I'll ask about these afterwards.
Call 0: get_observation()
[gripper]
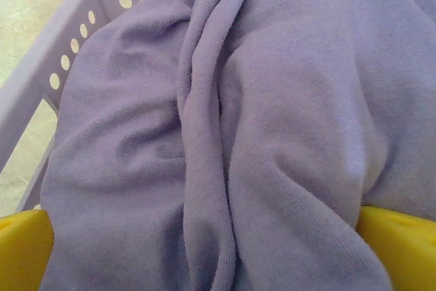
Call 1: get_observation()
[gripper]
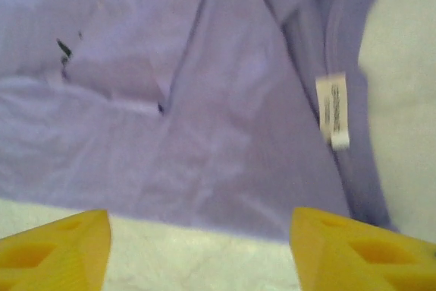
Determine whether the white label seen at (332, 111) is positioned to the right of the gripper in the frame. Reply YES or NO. YES.
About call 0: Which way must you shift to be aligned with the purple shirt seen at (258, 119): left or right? right
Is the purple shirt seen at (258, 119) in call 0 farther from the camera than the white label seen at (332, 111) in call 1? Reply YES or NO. NO.
